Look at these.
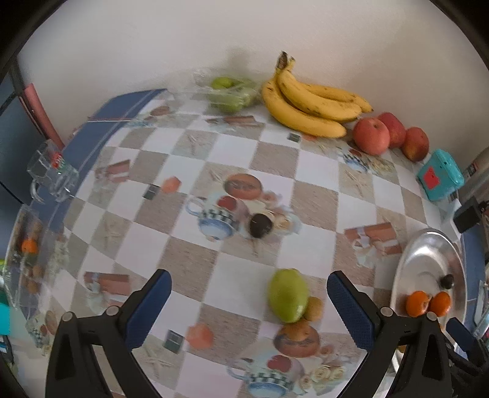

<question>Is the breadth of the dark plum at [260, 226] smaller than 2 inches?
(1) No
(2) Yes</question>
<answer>(2)</answer>
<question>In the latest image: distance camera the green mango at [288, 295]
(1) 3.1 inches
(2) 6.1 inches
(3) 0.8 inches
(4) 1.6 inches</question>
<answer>(2)</answer>
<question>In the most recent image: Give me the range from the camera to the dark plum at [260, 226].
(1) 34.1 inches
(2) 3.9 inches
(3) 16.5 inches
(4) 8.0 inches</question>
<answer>(4)</answer>
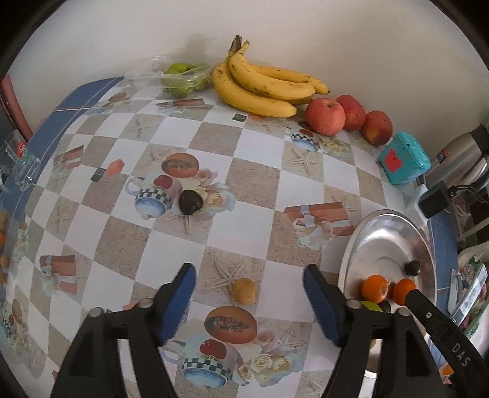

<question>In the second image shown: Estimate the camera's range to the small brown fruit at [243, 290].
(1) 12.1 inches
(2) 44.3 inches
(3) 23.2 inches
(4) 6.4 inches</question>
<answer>(4)</answer>
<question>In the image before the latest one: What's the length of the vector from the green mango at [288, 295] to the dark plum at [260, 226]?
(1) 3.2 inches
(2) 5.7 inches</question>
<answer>(1)</answer>
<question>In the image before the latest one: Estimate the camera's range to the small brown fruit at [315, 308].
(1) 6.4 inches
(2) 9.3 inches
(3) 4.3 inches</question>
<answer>(1)</answer>
